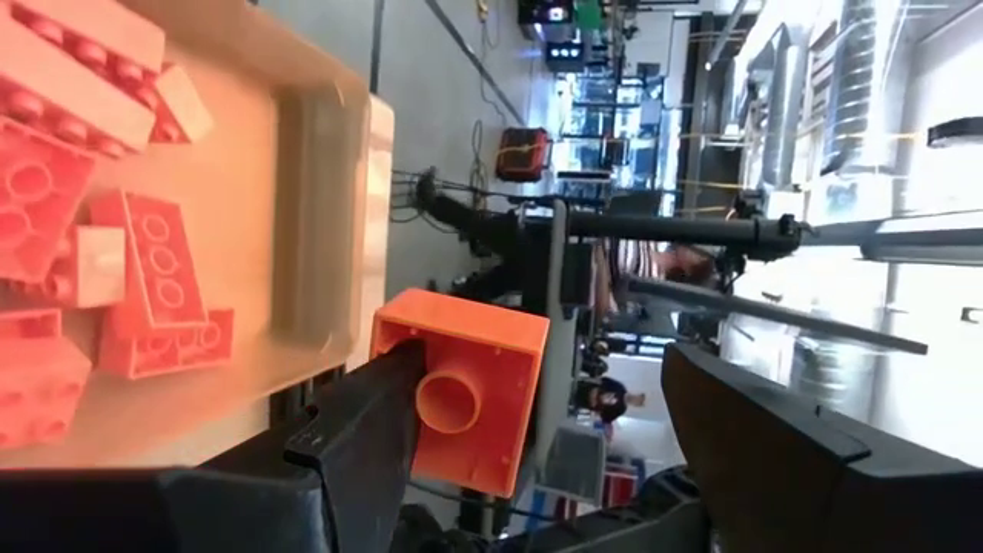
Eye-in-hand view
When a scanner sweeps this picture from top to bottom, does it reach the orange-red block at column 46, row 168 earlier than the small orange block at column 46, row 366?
Yes.
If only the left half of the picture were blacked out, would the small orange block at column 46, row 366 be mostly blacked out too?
Yes.
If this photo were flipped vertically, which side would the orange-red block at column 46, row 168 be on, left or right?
Left.
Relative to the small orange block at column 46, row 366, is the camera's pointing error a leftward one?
No.
